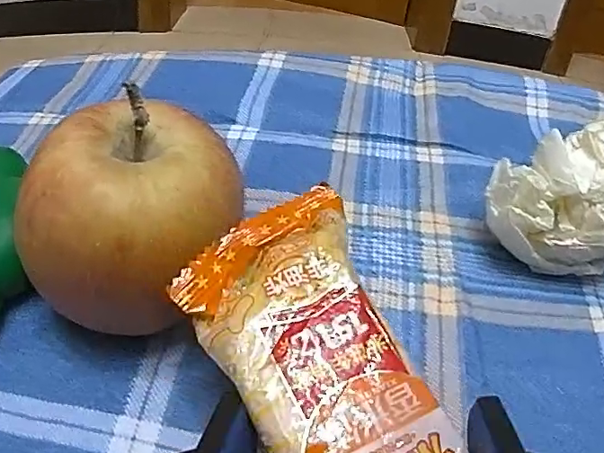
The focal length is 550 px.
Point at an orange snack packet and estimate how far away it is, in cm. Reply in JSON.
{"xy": [362, 443], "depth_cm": 10.5}
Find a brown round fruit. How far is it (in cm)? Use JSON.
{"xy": [128, 188], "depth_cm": 12.6}
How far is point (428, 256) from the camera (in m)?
0.201
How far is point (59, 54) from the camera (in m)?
1.413
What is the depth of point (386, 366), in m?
0.115
